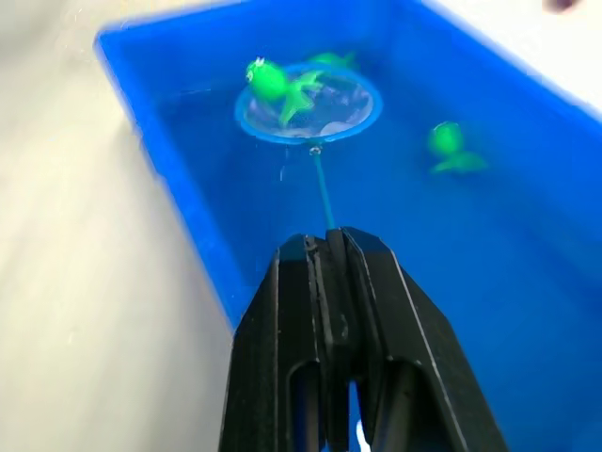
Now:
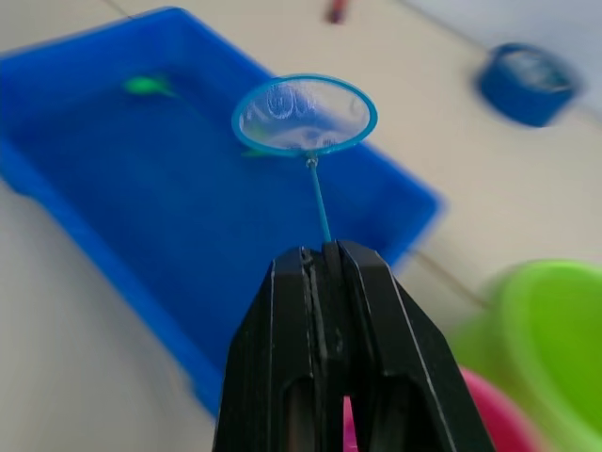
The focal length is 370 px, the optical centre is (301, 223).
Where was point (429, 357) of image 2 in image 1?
on the gripper
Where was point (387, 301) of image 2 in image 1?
on the gripper
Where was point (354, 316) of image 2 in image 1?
on the gripper
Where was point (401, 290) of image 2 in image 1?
on the gripper
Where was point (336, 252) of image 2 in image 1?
on the gripper
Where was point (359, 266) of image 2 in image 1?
on the gripper
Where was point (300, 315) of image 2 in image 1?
on the gripper
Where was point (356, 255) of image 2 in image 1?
on the gripper
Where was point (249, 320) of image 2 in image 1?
on the gripper
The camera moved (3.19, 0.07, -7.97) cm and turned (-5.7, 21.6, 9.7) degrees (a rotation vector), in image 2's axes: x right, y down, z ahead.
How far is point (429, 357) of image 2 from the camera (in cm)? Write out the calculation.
In image 1: it moves with the camera, so can't triangulate
Depth by eye ≈ 5.9 cm
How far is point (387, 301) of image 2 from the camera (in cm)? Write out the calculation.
In image 1: it moves with the camera, so can't triangulate
Depth by eye ≈ 6.5 cm
